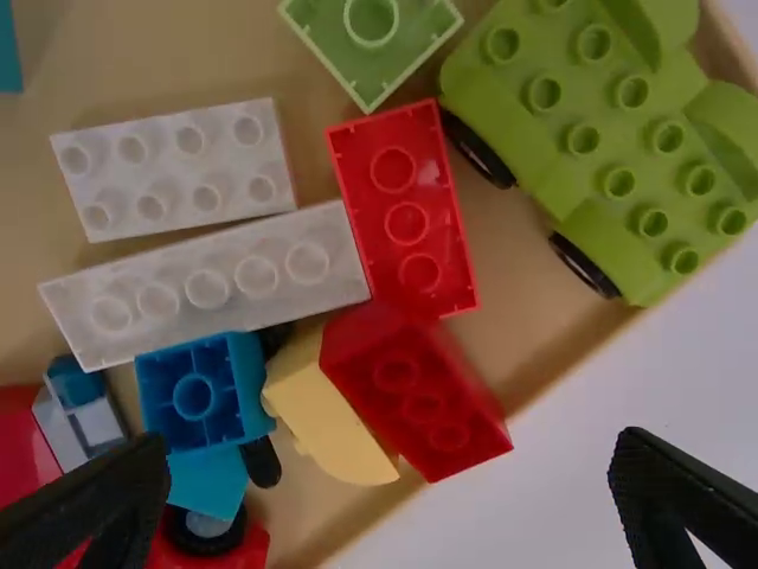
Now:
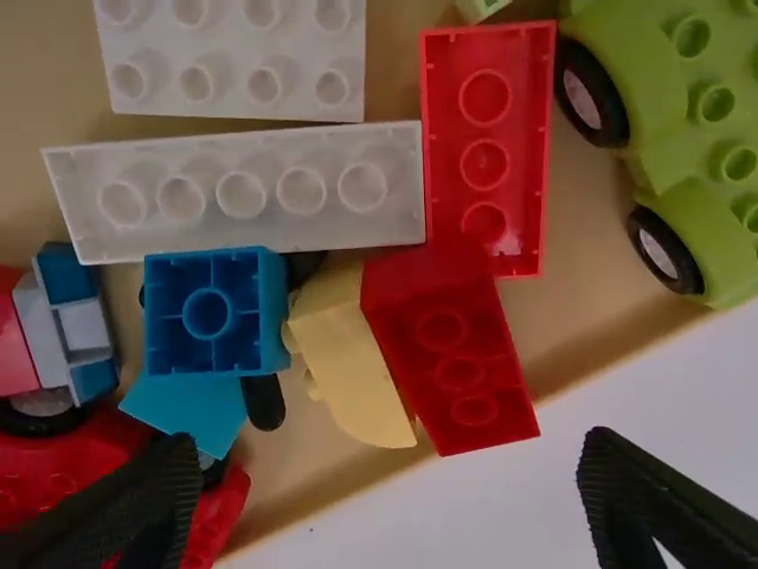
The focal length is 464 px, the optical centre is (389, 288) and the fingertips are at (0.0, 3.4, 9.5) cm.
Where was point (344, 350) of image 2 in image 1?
[316, 406]
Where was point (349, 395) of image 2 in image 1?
[330, 445]
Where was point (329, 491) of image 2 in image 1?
[342, 534]
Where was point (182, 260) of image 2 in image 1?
[166, 355]
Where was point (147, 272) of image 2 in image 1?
[138, 371]
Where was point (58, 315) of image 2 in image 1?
[74, 419]
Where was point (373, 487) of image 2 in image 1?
[379, 523]
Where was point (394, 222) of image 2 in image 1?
[342, 286]
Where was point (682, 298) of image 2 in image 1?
[613, 301]
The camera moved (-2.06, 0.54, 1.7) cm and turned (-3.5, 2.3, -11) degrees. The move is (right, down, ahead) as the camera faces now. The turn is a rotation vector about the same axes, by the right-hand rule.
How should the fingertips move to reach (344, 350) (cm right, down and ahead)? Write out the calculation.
In image 1: (316, 406)
Lens distortion: small
With the camera's turn undone = (316, 406) rotated by (3.5, -2.3, 11) degrees = (279, 360)
Shift in x = 279 - 344 = -65 px
Pixels from centre = 279 - 389 = -110 px
Depth = (focal length * move right - pixels from centre * move ahead) / shift = (464 * (-2.06) - (-110) * 1.7) / (-65) = (-955.84 - (-187)) / (-65) = -768.84 / (-65) = 11.8 cm
Right of the camera = (x - centre x) * depth / focal length = (344 - 389) * 11.8 / 464 = -1.1 cm
Down from the camera = (y - centre y) * depth / focal length = (350 - 288) * 11.8 / 464 = 1.6 cm
From the fingertips = (right, down, depth) - fingertips = (-1.1, 1.6, 11.8) - (0.0, 3.4, 9.5) = (-1.1, -1.8, 2.3) cm
Between the fingers? no
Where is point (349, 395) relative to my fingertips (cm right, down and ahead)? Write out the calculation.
In image 1: (330, 445)
Lens distortion: small
With the camera's turn undone = (330, 445) rotated by (3.5, -2.3, 11) degrees = (286, 400)
Shift in x = 286 - 349 = -63 px
Pixels from centre = 286 - 389 = -103 px
Depth = (focal length * move right - pixels from centre * move ahead) / shift = (464 * (-2.06) - (-103) * 1.7) / (-63) = (-955.84 - (-175.1)) / (-63) = -780.74 / (-63) = 12.4 cm
Right of the camera = (x - centre x) * depth / focal length = (349 - 389) * 12.4 / 464 = -1.1 cm
Down from the camera = (y - centre y) * depth / focal length = (395 - 288) * 12.4 / 464 = 2.9 cm
From the fingertips = (right, down, depth) - fingertips = (-1.1, 2.9, 12.4) - (0.0, 3.4, 9.5) = (-1.1, -0.5, 2.9) cm
Between the fingers? no
